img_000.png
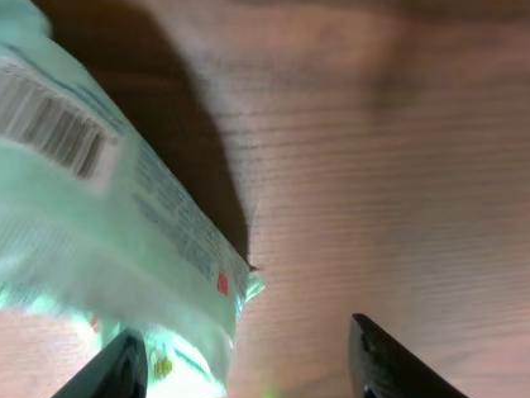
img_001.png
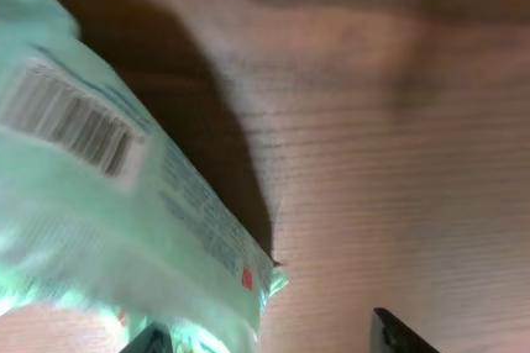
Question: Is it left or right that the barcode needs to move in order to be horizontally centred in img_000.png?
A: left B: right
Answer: B

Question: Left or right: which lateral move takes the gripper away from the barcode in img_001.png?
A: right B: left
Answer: A

